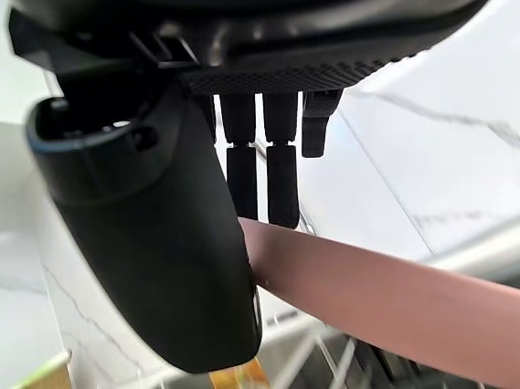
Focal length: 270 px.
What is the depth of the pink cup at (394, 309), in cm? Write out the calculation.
Real span ≈ 2.3 cm
Edges: (384, 349), (408, 262)
Span in the image = sqrt((408 - 384)^2 + (349 - 262)^2) = 90 px
Distance from the camera = focal length * real span / span in the image = 270 * 2.3 / 90 = 6.9 cm
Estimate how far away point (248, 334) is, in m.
0.080
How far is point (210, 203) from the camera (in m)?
0.060
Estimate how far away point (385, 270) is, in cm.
7.5
